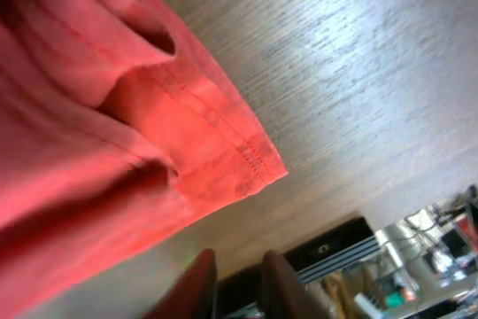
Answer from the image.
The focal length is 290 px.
Query: lateral offset of the cloth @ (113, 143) from the end effector's fingertips. (Unit: metres) Tell me briefly.
Result: Approximately 0.046 m to the left.
Query: Up or down in the image to point at the cloth? Answer in a sentence.
Result: Camera frame says up.
Query: how far do I still have to push forward to be even with the cloth
(Unit: metres) Tell me briefly.
Result: About 0.026 m along the axis.
